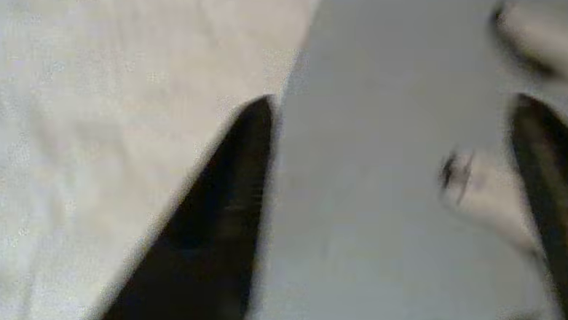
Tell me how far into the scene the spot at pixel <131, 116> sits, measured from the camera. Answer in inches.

From the viewpoint of this photo, the spot at pixel <131, 116> is 25.8 inches away.

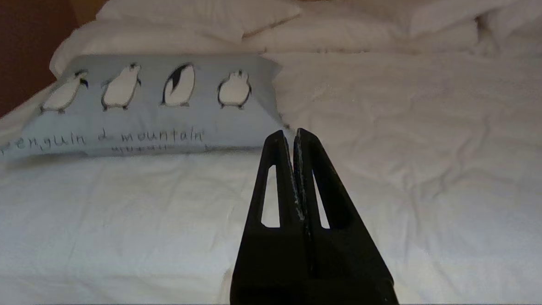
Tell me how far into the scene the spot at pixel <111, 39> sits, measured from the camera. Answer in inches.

From the viewpoint of this photo, the spot at pixel <111, 39> is 42.0 inches away.

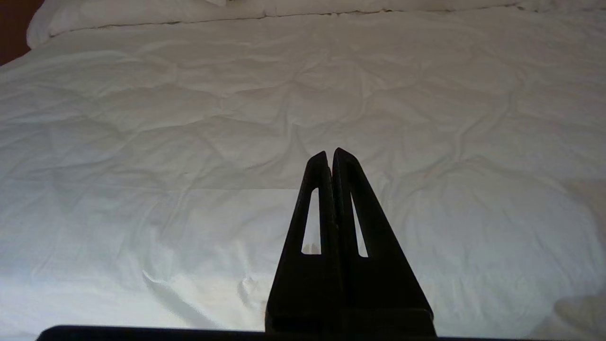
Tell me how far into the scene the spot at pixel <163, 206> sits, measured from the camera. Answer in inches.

From the viewpoint of this photo, the spot at pixel <163, 206> is 17.0 inches away.

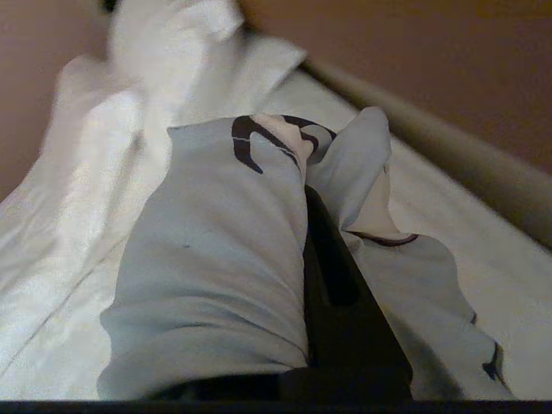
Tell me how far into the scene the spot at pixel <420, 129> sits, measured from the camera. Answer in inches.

From the viewpoint of this photo, the spot at pixel <420, 129> is 25.1 inches away.

